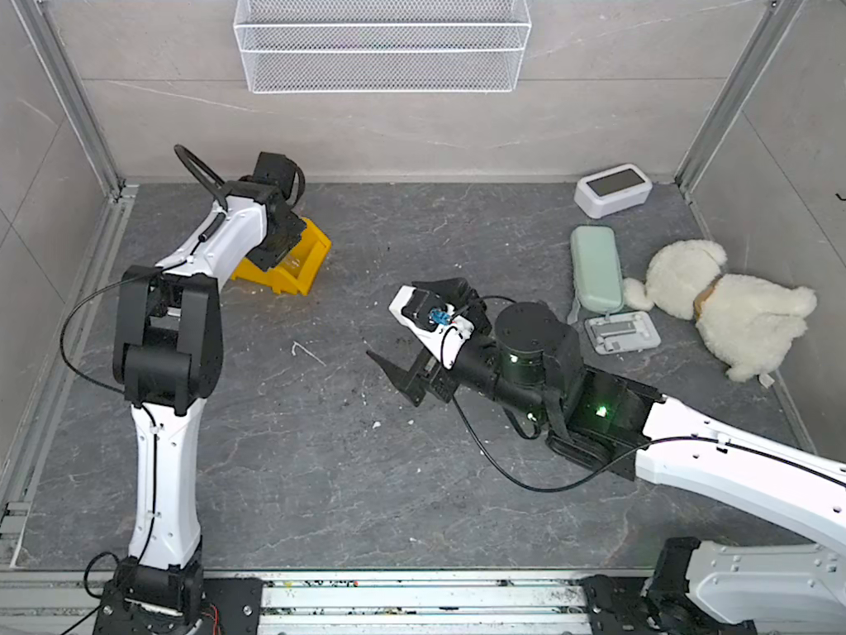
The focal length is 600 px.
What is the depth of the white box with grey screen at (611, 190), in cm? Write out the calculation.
Real size ≈ 15.6 cm
Edges: (574, 202), (648, 177)
Size in pixels = √((648 − 574)² + (202 − 177)²) = 78 px
Distance from the camera = focal length × real size ÷ size in pixels = 600 × 15.6 ÷ 78 = 120.0 cm
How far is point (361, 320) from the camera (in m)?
1.027
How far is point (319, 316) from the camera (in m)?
1.031
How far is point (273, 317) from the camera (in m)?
1.033
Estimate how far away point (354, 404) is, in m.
0.929
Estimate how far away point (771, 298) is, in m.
0.924
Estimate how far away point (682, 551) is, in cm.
68.0
